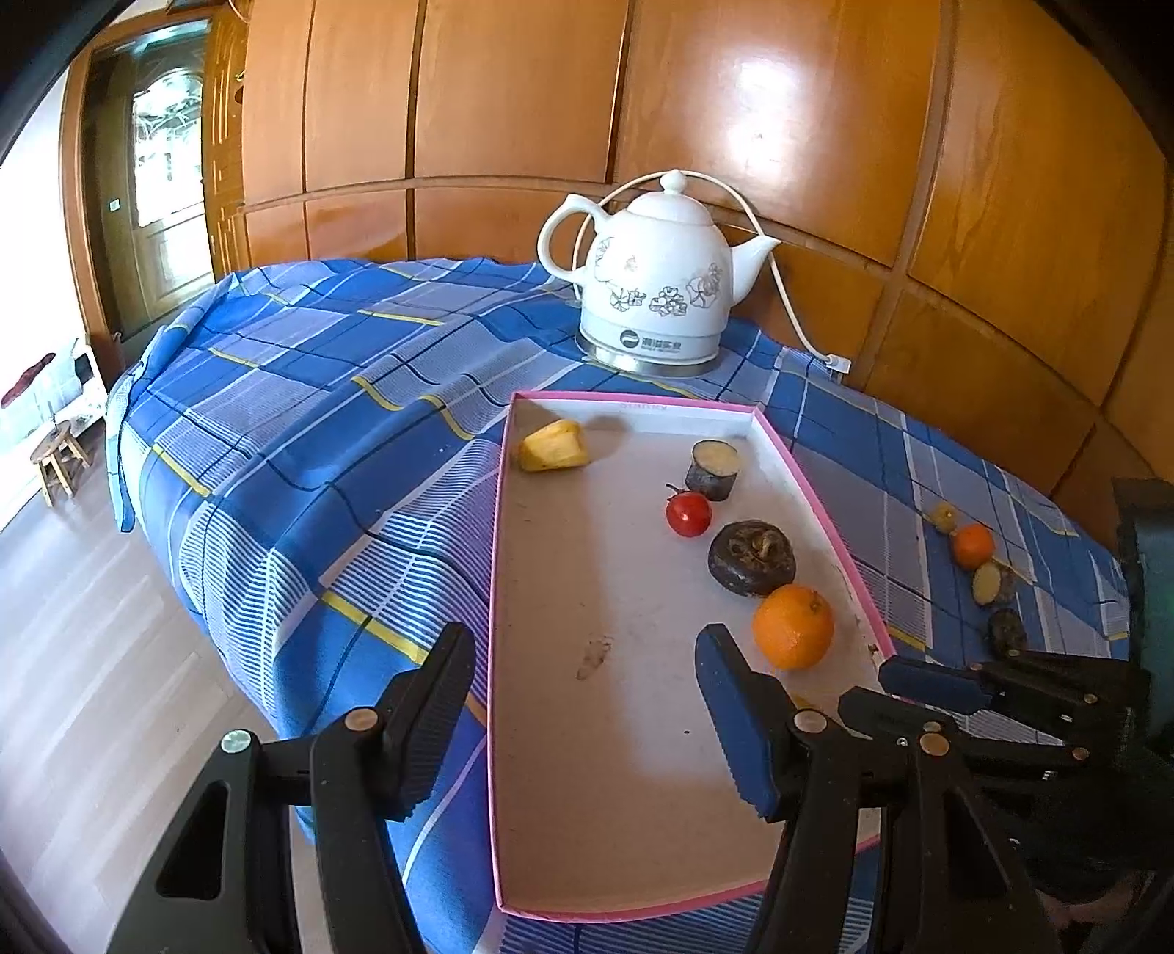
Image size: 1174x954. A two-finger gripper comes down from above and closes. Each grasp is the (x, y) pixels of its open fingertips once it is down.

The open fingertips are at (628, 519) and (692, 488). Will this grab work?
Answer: No

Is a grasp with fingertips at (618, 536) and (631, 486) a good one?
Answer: No

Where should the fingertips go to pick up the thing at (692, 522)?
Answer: [[660, 505], [711, 544]]

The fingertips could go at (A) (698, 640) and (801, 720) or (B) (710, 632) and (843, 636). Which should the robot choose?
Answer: B

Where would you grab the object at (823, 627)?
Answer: [[737, 602], [829, 680]]

